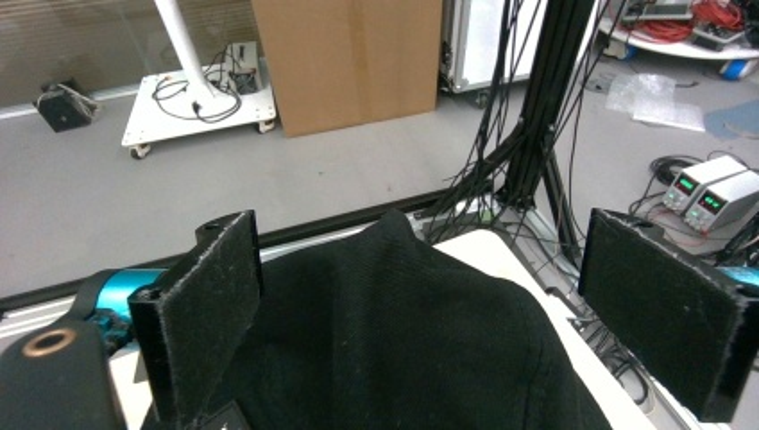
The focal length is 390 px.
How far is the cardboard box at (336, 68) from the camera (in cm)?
170.6
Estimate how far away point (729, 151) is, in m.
1.630
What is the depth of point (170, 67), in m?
2.178
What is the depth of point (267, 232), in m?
1.392
